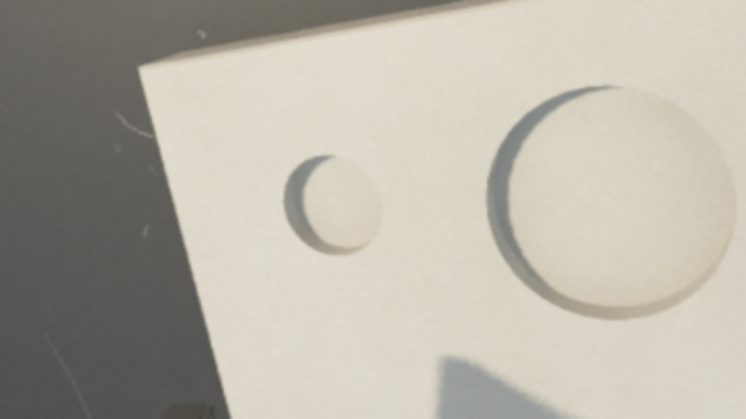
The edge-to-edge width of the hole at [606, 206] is 30 mm.
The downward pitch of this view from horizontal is 64°.
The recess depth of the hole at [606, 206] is 4 mm.
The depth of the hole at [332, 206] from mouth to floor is 3 mm.
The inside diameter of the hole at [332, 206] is 14 mm.
